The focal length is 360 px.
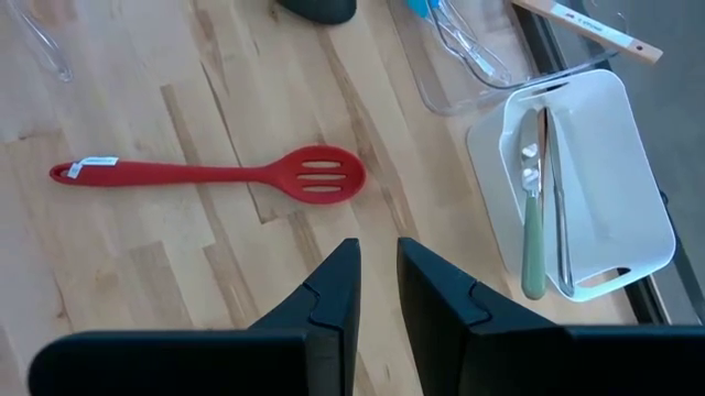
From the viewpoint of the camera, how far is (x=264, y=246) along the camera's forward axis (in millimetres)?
339

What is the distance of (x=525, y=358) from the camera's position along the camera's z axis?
4.6 centimetres

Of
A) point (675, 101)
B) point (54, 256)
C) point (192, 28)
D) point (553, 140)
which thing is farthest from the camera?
point (675, 101)

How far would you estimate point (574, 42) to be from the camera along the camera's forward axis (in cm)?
41.1

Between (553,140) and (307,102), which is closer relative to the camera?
(307,102)

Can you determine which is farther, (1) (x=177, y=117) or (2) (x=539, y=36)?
(2) (x=539, y=36)

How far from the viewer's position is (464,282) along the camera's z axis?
7.6cm

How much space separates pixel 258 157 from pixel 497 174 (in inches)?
9.15

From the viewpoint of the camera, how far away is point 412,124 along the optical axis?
382 mm

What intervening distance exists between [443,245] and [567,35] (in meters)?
0.287

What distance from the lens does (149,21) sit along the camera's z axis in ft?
1.103

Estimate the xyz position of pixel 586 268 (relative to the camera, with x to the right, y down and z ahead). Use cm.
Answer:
(24.2, 7.6, 36.5)

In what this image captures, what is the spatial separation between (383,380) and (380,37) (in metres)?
0.352

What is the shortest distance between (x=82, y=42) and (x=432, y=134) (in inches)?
13.61

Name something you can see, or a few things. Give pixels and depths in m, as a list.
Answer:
- red slotted spatula [220,174]: 0.325 m
- green-handled knife [532,220]: 0.332 m

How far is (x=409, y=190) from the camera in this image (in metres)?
0.374

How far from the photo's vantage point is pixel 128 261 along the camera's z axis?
0.313 meters

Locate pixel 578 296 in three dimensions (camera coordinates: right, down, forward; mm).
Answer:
(202, 90, 315)
